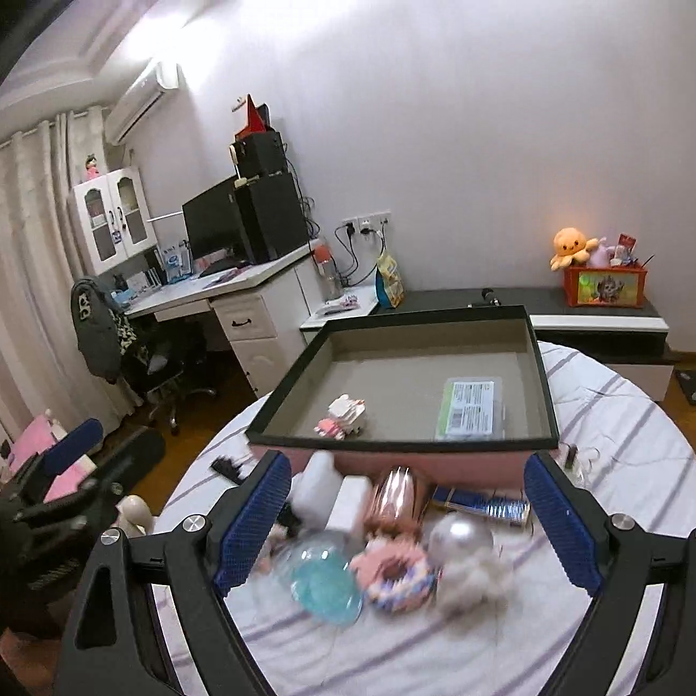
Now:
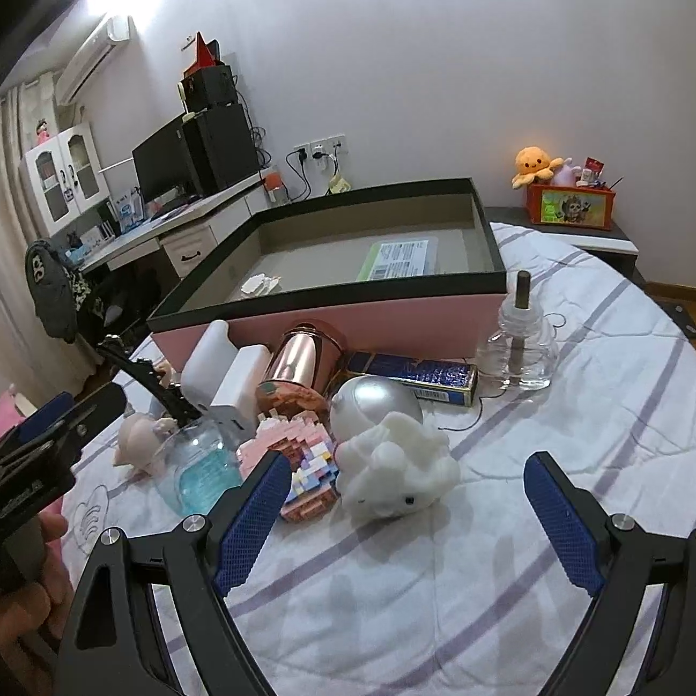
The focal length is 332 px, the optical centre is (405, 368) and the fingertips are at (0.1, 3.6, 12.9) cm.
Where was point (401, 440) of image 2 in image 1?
[487, 569]
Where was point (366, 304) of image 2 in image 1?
[451, 455]
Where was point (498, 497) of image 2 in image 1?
[541, 595]
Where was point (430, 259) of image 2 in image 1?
[497, 405]
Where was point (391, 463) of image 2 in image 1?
[480, 584]
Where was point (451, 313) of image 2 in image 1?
[516, 465]
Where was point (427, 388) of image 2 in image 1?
[495, 518]
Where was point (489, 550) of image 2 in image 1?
[533, 629]
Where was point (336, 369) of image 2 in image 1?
[426, 500]
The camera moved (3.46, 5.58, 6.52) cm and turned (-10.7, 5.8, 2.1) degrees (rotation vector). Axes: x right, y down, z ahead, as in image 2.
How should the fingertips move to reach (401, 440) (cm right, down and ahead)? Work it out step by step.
Same point in image 1: (487, 569)
Lens distortion: too large to triangulate
Estimated depth ≈ 12.5 cm
Right of the camera = (x − centre x) × depth / focal length = (401 − 405) × 12.5 / 332 = -0.2 cm
Down from the camera = (y − centre y) × depth / focal length = (440 − 368) × 12.5 / 332 = 2.7 cm
From the fingertips = (right, down, depth) − fingertips = (-0.2, 2.7, 12.5) − (0.1, 3.6, 12.9) = (-0.3, -0.9, -0.4) cm
Between the fingers? yes
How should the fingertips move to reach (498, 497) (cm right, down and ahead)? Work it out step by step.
Same point in image 1: (541, 595)
Lens distortion: too large to triangulate
Estimated depth ≈ 14.0 cm
Right of the camera ≈ 4.3 cm
Down from the camera ≈ 6.0 cm
From the fingertips = (right, down, depth) − fingertips = (4.3, 6.0, 14.0) − (0.1, 3.6, 12.9) = (4.2, 2.4, 1.1) cm
Between the fingers? no
